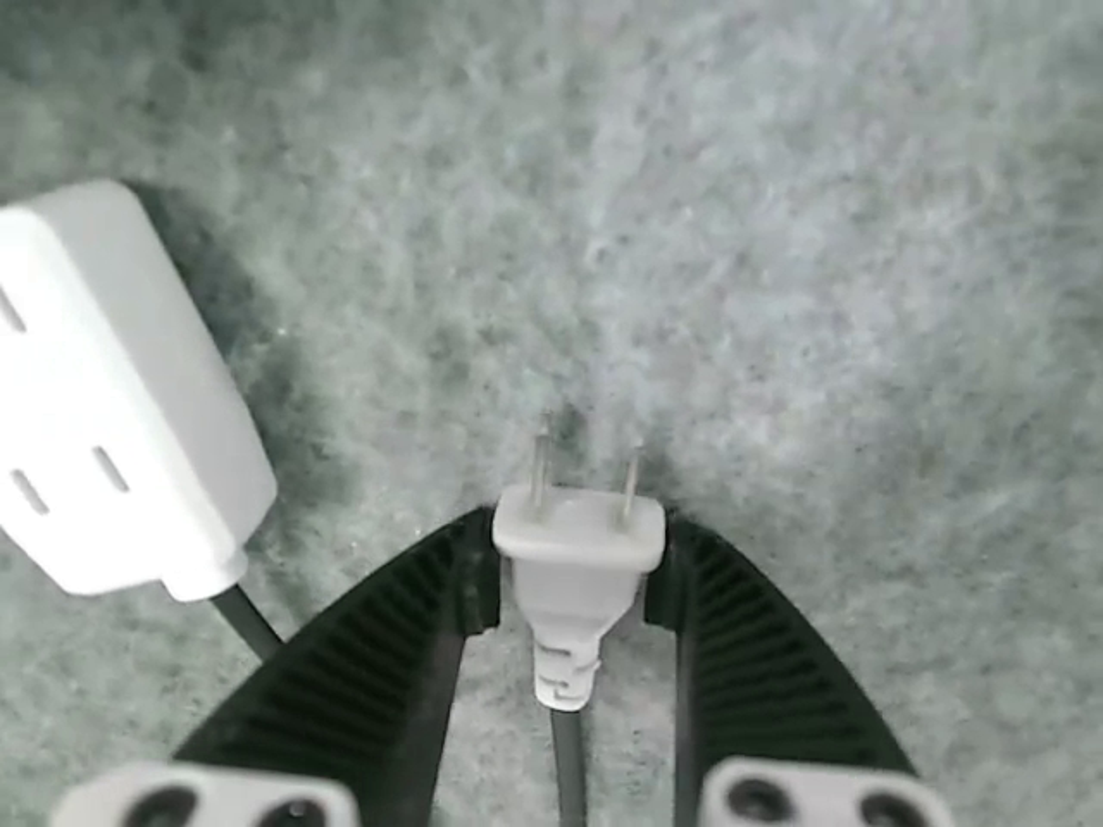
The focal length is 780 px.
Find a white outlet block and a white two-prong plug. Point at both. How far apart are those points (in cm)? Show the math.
White outlet block: at (104, 414), depth ≈ 9.8 cm
White two-prong plug: at (578, 534), depth ≈ 11.4 cm
Gap across the image ≈ 6.2 cm
Depth gap = 11.4 − 9.8 = 1.6 cm
Total distance = √(gap across the image² + depth gap²) = √(6.2² + 1.6²) = 6.4 cm
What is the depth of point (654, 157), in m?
0.10
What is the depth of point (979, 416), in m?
0.12
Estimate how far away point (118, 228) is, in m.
0.10
